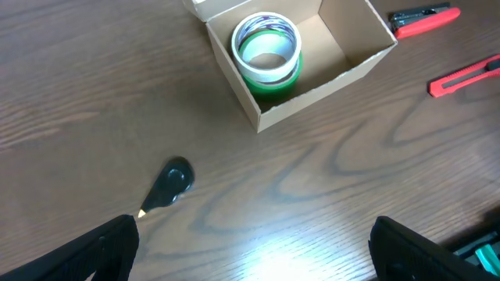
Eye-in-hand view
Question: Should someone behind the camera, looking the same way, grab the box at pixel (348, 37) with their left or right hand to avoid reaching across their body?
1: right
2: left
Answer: 1: right

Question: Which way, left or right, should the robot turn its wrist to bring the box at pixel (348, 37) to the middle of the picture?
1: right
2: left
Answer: 1: right

